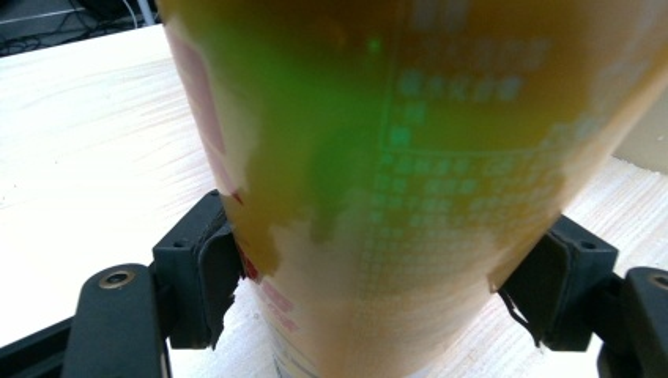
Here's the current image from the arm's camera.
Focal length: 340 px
Please tell me the depth of point (x=191, y=147) as seen from the camera.
A. 249 millimeters B. 413 millimeters
A
Identify the one closer to the camera: point (x=616, y=339) or point (x=657, y=207).
A. point (x=616, y=339) B. point (x=657, y=207)
A
What is the true 3D distance from point (x=657, y=207) to point (x=63, y=169)?
A. 3170 millimeters B. 390 millimeters C. 785 millimeters D. 1577 millimeters
B
Using depth, how far is point (x=320, y=293) from point (x=84, y=181)?
A. 141 millimeters B. 594 millimeters C. 368 millimeters D. 228 millimeters
D
Which is closest to the camera between point (x=63, y=169) and point (x=320, y=293)?
A. point (x=63, y=169) B. point (x=320, y=293)
B
What is the depth value of point (x=84, y=181)?
A. 223 millimeters B. 434 millimeters
A
Could you work out the distance between point (x=191, y=147) and point (x=141, y=227)?
A. 109 millimeters B. 73 millimeters
B
depth of point (x=141, y=227)
A. 389 millimeters B. 199 millimeters
B
